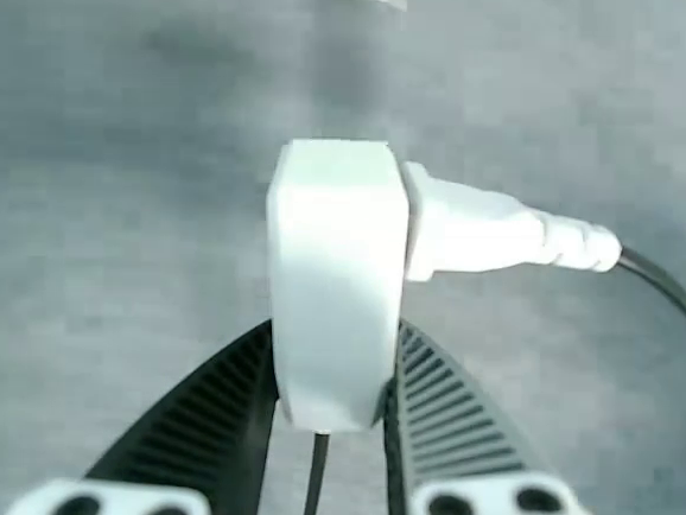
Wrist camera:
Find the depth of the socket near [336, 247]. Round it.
0.09 meters

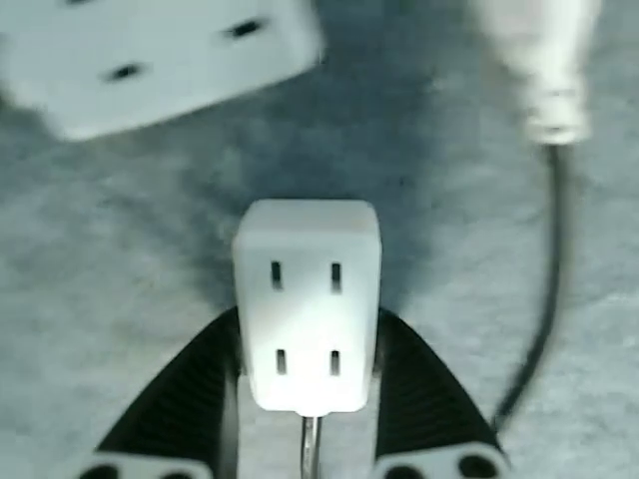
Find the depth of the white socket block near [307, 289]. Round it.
0.10 meters

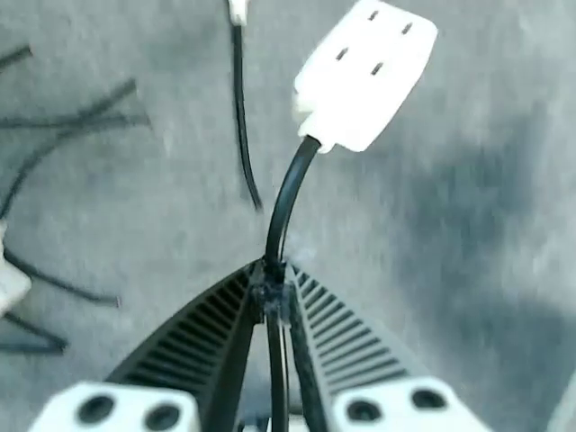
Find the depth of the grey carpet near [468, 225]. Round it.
0.26 meters

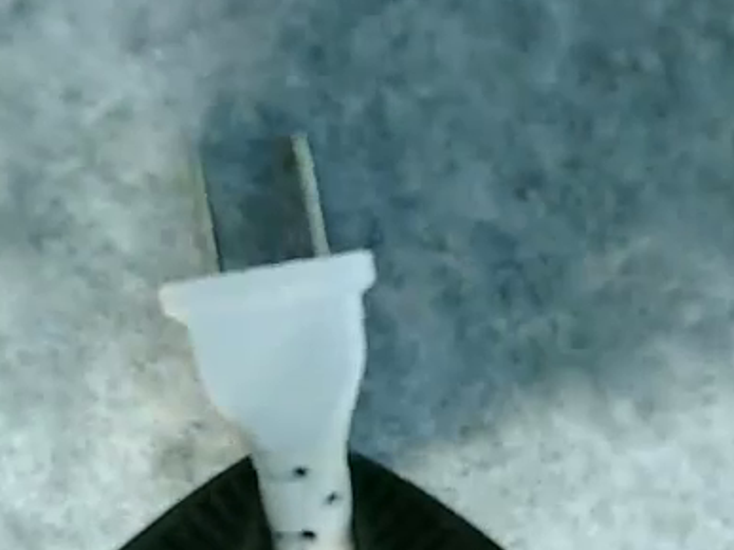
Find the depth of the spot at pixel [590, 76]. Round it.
0.10 meters

